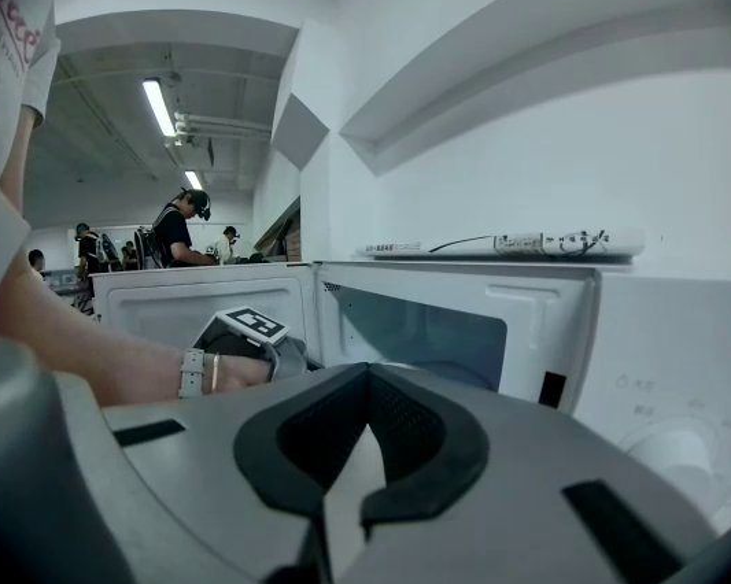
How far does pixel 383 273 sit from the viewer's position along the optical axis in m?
0.200

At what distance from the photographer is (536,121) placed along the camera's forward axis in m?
0.253

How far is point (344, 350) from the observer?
0.392 m

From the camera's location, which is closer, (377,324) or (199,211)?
(377,324)

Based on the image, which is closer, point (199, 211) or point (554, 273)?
point (554, 273)

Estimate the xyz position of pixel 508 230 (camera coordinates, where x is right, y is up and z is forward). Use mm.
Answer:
(302, 123, 370)

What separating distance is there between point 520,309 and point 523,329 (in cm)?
1.2

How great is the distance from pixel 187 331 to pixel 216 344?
14.0cm

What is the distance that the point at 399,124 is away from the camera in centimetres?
56.9

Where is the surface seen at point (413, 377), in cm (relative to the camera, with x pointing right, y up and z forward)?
(2.3, -4.2, 9.7)

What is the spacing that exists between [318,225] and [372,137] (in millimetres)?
402

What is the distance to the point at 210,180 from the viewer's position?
3.822m

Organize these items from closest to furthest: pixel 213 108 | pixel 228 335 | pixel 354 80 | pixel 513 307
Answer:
pixel 513 307, pixel 228 335, pixel 354 80, pixel 213 108

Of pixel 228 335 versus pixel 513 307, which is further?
pixel 228 335

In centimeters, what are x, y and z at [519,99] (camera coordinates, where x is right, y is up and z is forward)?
(32.9, 40.3, 26.2)

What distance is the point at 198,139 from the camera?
2.165 m

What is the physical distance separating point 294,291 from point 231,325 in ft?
0.483

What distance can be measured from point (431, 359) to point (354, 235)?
1.568 feet

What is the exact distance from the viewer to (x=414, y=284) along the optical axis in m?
0.168

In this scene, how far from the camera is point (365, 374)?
0.343 ft

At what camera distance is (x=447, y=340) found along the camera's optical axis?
46.1cm

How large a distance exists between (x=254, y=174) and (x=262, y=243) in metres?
1.752

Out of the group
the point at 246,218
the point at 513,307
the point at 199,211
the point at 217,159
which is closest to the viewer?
the point at 513,307
